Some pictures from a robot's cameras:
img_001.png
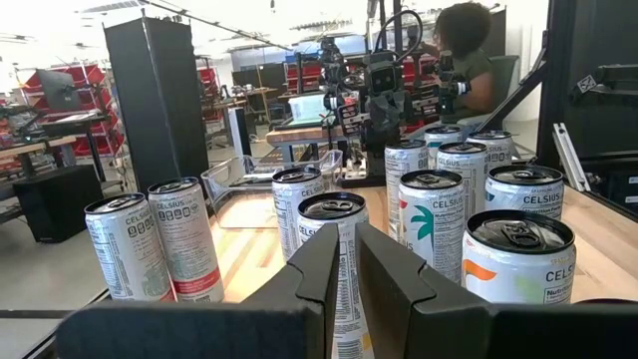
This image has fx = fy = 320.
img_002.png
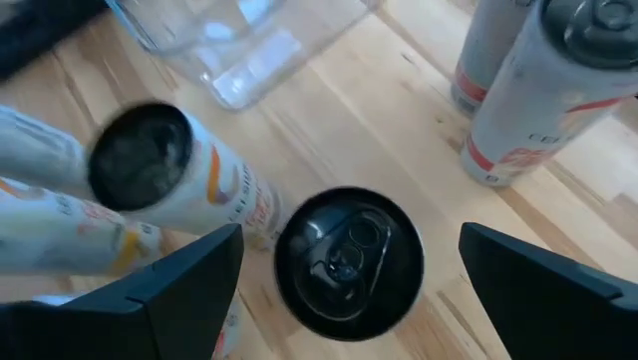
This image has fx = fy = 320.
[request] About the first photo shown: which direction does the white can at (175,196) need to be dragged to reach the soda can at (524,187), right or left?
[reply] Right
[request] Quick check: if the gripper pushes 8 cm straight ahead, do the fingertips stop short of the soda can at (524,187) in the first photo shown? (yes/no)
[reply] Yes
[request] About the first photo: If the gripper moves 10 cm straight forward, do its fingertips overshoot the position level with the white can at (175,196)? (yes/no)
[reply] No
